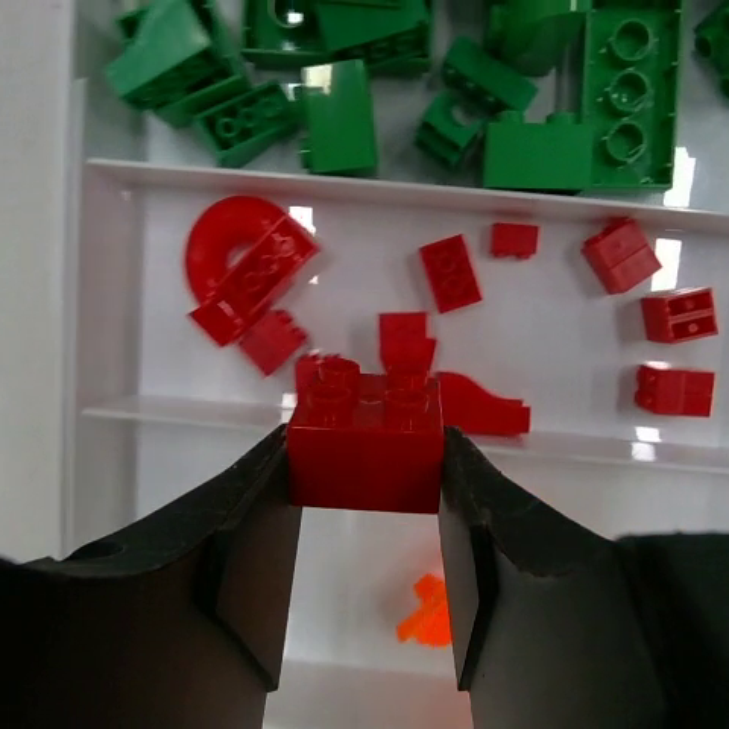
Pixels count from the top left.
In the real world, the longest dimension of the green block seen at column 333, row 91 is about 3.2 centimetres.
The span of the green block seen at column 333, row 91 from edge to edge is 2.1 centimetres.
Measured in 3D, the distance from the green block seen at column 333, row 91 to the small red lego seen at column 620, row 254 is 10.5 centimetres.
